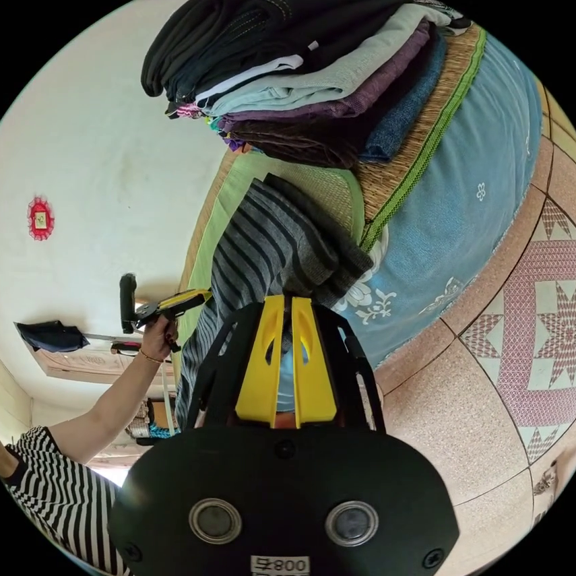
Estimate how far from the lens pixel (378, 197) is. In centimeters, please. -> around 17 cm
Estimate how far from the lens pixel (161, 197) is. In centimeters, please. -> around 73 cm
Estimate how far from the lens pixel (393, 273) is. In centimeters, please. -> around 19 cm
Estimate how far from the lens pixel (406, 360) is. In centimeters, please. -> around 60 cm
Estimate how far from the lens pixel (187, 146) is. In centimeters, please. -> around 64 cm
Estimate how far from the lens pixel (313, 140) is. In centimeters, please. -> around 15 cm
